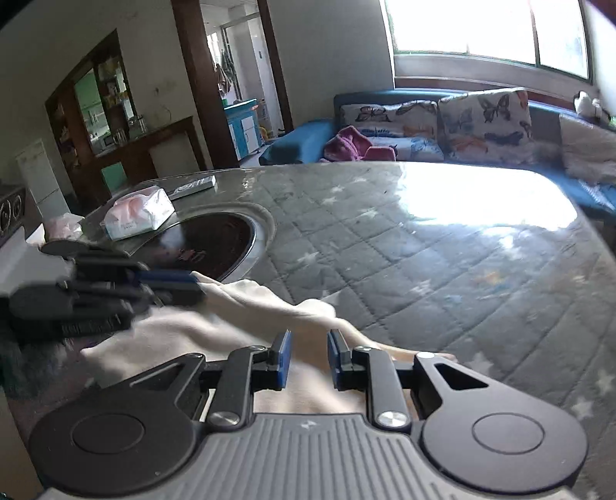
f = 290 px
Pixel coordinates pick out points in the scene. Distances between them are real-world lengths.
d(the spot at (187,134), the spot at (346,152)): 1.66 m.
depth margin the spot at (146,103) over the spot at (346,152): 0.79 m.
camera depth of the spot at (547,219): 0.30 m.
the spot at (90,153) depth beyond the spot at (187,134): 0.88 m.
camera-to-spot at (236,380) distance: 0.08 m.
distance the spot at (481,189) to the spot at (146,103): 3.01 m.
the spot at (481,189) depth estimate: 0.39 m.
